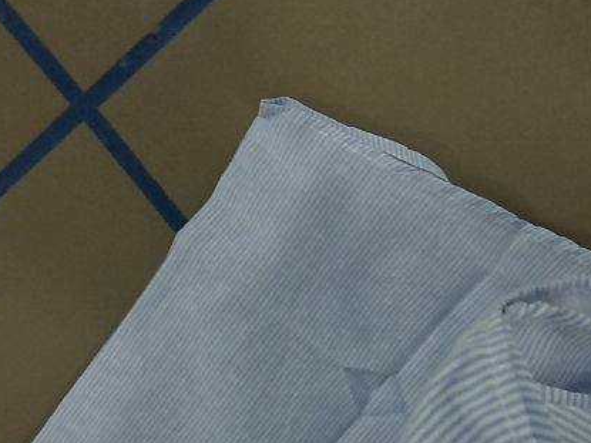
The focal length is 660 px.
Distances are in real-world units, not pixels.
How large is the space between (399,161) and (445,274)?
0.195 feet

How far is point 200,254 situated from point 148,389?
3.30 inches

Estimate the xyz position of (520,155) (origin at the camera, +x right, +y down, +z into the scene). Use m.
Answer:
(0.107, -0.031, 0.311)

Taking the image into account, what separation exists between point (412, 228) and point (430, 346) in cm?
6.2

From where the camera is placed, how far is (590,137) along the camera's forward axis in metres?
0.305

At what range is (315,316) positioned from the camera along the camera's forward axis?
1.107 ft

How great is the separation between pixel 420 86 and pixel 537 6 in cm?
6.2

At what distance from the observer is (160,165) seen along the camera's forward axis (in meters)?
0.344

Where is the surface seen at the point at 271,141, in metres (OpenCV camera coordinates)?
(-0.012, -0.039, 0.327)

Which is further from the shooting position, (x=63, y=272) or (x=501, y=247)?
(x=63, y=272)

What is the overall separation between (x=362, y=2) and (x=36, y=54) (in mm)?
167

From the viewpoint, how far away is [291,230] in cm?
33.0

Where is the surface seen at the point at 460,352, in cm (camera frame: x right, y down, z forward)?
(4.2, 3.3, 16.5)

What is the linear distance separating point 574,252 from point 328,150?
126mm

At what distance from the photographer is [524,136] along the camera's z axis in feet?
1.015

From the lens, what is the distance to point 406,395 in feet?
1.093

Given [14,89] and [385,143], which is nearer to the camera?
[385,143]

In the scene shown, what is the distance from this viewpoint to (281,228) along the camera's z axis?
0.331 m

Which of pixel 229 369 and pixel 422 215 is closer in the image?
pixel 422 215

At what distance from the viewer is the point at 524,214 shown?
1.033 feet

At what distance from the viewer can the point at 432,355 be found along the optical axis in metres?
0.328
